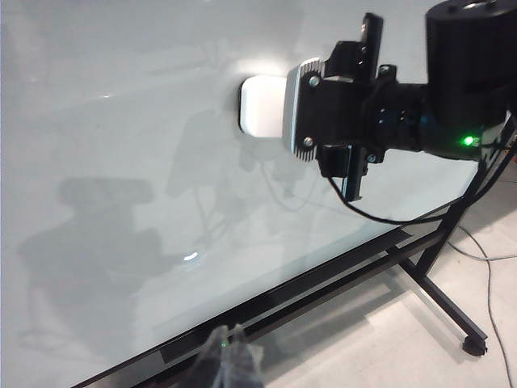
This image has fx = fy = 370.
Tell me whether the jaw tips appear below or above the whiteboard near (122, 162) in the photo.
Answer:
below
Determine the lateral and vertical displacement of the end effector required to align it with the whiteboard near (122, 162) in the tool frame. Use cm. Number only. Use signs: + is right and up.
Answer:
-13.5, -6.9
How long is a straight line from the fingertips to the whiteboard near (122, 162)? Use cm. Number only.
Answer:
30.8
